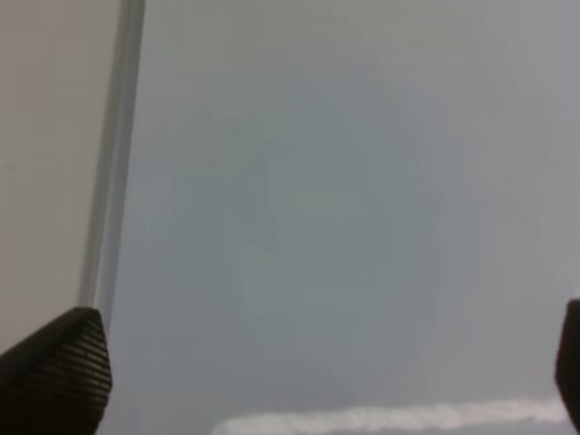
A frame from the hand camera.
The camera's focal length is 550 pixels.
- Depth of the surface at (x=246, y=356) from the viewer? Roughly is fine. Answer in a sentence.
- The distance between the lens and the surface at (x=246, y=356) is 37 cm.
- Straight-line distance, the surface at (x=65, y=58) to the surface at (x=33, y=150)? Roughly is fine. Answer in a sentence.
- The surface at (x=65, y=58) and the surface at (x=33, y=150) sit about 9 cm from each other.
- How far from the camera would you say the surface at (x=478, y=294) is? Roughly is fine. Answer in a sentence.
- In camera coordinates, the surface at (x=478, y=294) has a depth of 40 cm.
